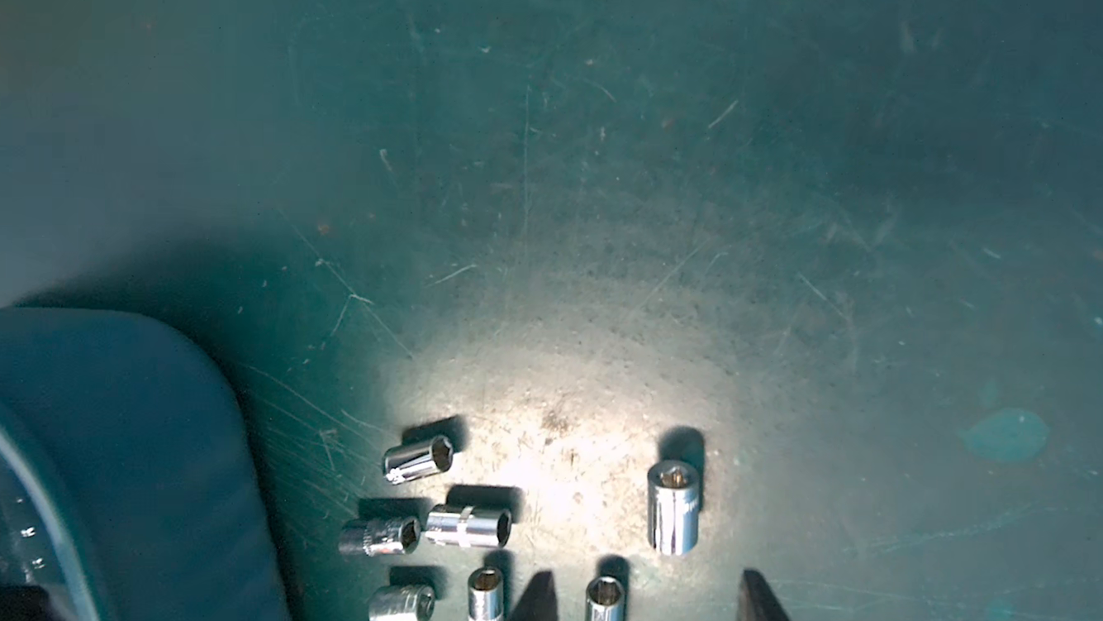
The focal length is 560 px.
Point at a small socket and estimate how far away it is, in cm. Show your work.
Position in the image: (416, 460)
Edge pixels: (382, 469), (453, 450)
Size in the image = √((453 - 382)² + (469 - 450)²) = 73 px
Actual size ≈ 2.3 cm
Distance from the camera = focal length × actual size / size in the image = 560 × 2.3 / 73 = 17.6 cm
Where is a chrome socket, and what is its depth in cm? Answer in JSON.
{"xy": [674, 480], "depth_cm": 16.8}
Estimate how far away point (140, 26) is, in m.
0.174
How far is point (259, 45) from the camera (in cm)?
16.8
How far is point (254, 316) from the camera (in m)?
0.192
